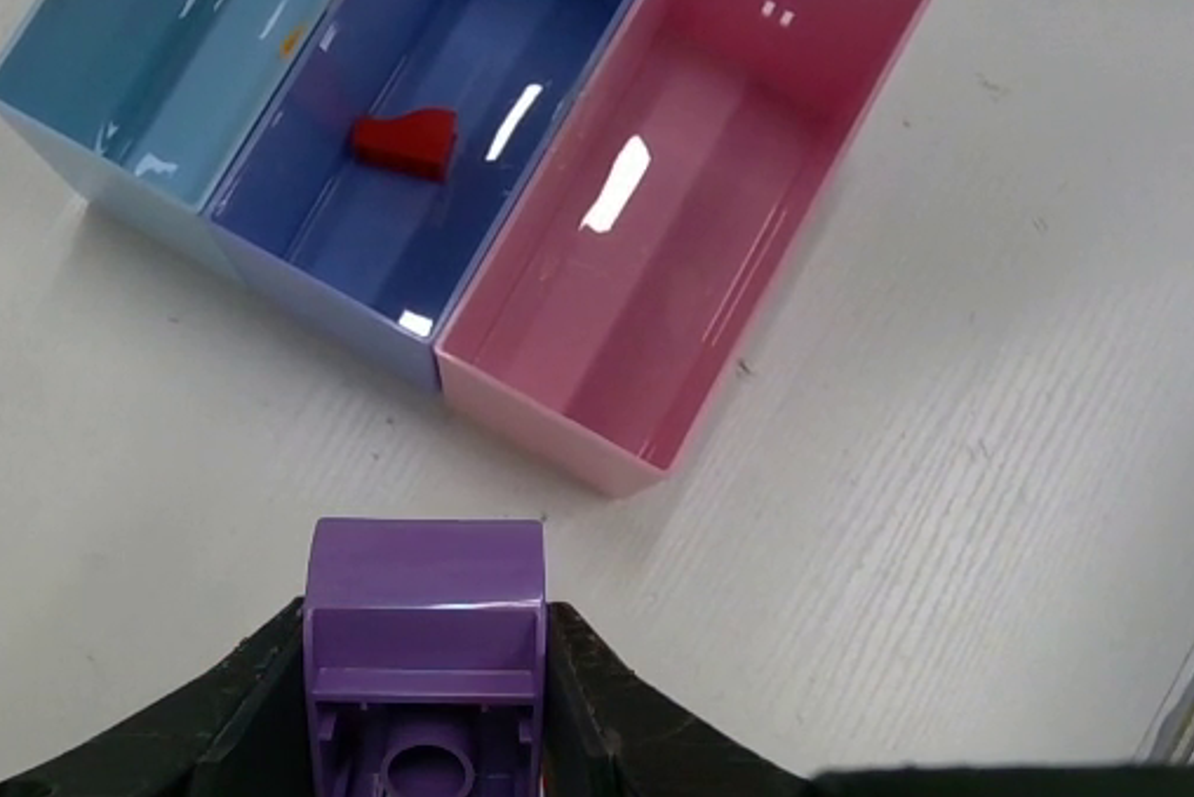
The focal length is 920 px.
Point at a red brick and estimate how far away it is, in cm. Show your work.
Pixel: (403, 142)
Endpoints: (349, 145), (454, 145)
Size in pixels = 454 - 349 = 105 px
Physical size ≈ 3.6 cm
Depth = focal length * physical size / size in pixels = 920 * 3.6 / 105 = 31.5 cm
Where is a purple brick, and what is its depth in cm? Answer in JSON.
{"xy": [428, 584], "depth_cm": 12.3}
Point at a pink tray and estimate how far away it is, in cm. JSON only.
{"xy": [649, 248], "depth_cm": 32.1}
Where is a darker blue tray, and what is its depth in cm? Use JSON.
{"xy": [412, 201], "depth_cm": 32.1}
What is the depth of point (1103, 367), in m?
0.321
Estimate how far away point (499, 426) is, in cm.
30.3
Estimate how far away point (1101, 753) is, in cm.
31.1
